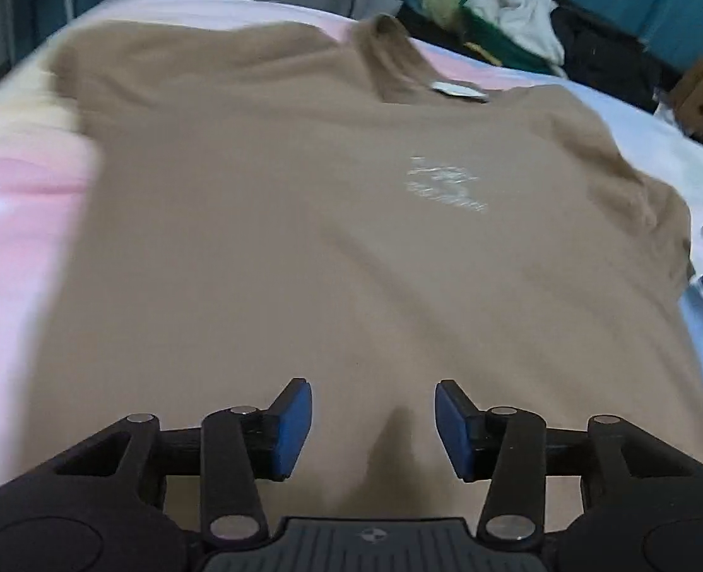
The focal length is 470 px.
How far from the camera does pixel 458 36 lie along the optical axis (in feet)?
3.888

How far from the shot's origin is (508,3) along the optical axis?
1.091 metres

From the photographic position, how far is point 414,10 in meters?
1.284

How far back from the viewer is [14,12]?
126.3 cm

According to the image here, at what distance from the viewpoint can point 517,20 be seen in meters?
1.076

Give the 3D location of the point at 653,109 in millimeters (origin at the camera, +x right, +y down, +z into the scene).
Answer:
(966, -567, 1202)

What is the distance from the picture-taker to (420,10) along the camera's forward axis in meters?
1.265

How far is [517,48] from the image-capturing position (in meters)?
1.058

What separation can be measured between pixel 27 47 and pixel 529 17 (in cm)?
190.0

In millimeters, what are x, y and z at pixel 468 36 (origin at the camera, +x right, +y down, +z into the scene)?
(317, -688, 1136)

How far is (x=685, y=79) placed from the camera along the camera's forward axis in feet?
4.438

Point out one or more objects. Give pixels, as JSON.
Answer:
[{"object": "tan T-shirt", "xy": [370, 229]}]
